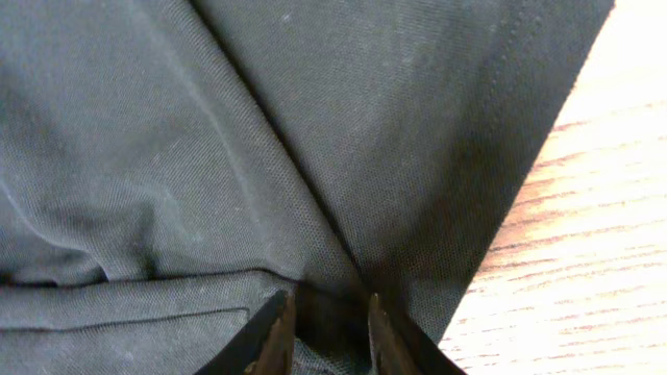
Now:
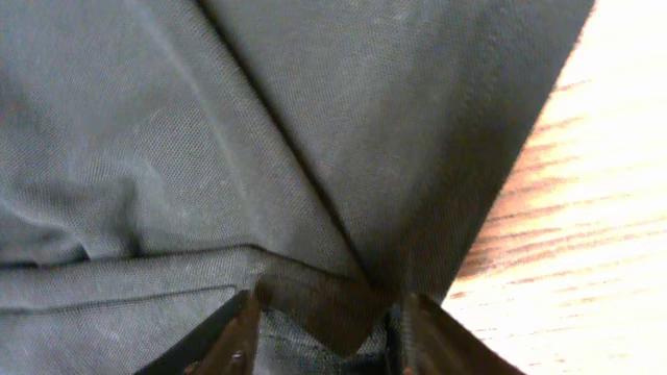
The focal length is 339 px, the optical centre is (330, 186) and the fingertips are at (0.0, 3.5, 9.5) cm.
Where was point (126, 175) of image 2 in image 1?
[145, 201]
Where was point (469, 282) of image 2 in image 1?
[473, 309]
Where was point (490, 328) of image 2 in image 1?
[493, 354]
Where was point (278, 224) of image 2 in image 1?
[291, 251]
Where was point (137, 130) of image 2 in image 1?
[157, 159]
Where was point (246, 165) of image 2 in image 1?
[262, 194]
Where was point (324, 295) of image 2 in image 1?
[335, 319]
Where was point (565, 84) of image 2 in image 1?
[562, 124]
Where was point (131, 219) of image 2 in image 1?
[148, 242]
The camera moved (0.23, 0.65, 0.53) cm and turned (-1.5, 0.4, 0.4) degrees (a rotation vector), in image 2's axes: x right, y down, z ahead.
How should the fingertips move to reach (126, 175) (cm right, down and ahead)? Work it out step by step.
In image 1: (145, 201)
Lens distortion: small
With the camera's turn undone = (145, 201) rotated by (1.5, -0.4, -0.4) degrees = (142, 193)
Disparity in y = 193 − 175 = 18 px
Pixels from centre = 193 − 186 = 7 px
Depth = (focal length × move down − pixels from centre × move ahead) / disparity = (339 × 0.65 − 7 × 0.53) / 18 = (220.35 − 3.71) / 18 = 216.64 / 18 = 12.0 cm
Right of the camera = (x − centre x) × depth / focal length = (126 − 330) × 12.0 / 339 = -7.2 cm
Down from the camera = (y − centre y) × depth / focal length = (175 − 186) × 12.0 / 339 = -0.4 cm
From the fingertips = (right, down, depth) − fingertips = (-7.2, -0.4, 12.0) − (0.0, 3.5, 9.5) = (-7.2, -3.9, 2.5) cm
Would closing now pinch that exact spot? no
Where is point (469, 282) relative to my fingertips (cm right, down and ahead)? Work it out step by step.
In image 1: (473, 309)
Lens distortion: small
With the camera's turn undone = (473, 309) rotated by (1.5, -0.4, -0.4) degrees = (470, 298)
Disparity in y = 298 − 282 = 16 px
Pixels from centre = 298 − 186 = 112 px
Depth = (focal length × move down − pixels from centre × move ahead) / disparity = (339 × 0.65 − 112 × 0.53) / 16 = (220.35 − 59.36) / 16 = 160.99 / 16 = 10.1 cm
Right of the camera = (x − centre x) × depth / focal length = (469 − 330) × 10.1 / 339 = 4.1 cm
Down from the camera = (y − centre y) × depth / focal length = (282 − 186) × 10.1 / 339 = 2.9 cm
From the fingertips = (right, down, depth) − fingertips = (4.1, 2.9, 10.1) − (0.0, 3.5, 9.5) = (4.1, -0.6, 0.6) cm
Would closing now pinch that exact spot? maybe
